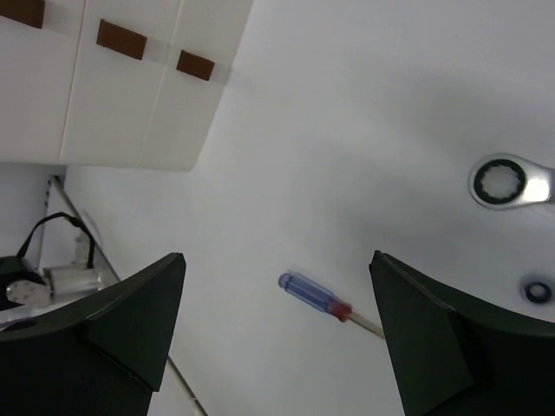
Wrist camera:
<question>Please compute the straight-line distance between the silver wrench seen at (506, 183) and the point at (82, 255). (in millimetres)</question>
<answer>687</answer>
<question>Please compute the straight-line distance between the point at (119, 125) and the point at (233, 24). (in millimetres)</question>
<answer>156</answer>
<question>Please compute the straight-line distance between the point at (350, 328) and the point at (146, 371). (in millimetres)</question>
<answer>217</answer>
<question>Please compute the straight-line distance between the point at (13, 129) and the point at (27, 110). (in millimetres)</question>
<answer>20</answer>
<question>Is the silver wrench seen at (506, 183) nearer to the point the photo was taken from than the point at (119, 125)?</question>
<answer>yes</answer>
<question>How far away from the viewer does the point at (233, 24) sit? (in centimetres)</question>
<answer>35.2</answer>
